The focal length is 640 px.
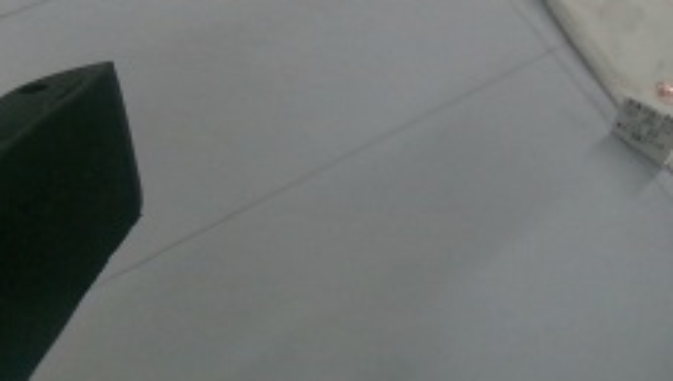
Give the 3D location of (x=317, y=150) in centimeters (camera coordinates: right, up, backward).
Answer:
(-0.5, 1.2, -19.1)

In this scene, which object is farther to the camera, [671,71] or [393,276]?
[671,71]

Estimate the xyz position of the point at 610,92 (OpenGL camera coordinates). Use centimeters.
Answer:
(9.2, 3.3, -20.4)

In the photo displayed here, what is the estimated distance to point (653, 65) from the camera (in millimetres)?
208

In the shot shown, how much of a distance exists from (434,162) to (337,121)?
0.03m

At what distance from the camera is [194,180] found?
186 millimetres

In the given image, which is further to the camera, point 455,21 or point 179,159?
point 455,21

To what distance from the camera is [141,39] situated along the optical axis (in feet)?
0.67

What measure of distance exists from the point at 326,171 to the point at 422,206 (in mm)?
30

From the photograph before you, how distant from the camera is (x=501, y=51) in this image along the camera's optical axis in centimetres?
20.9

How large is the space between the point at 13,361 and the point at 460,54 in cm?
16.9

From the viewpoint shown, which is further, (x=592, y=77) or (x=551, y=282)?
(x=592, y=77)

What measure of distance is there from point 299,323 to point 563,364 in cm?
7.2

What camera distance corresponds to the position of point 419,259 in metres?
0.18

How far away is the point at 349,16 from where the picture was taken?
211 millimetres

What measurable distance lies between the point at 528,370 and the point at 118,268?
11.2 centimetres

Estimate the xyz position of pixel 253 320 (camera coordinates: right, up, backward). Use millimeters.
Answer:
(-21, -34, -172)

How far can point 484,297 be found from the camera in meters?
0.18

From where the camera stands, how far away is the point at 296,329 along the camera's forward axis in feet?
0.56

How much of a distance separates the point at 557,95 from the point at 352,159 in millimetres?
73

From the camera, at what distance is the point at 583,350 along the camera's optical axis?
17.2 centimetres
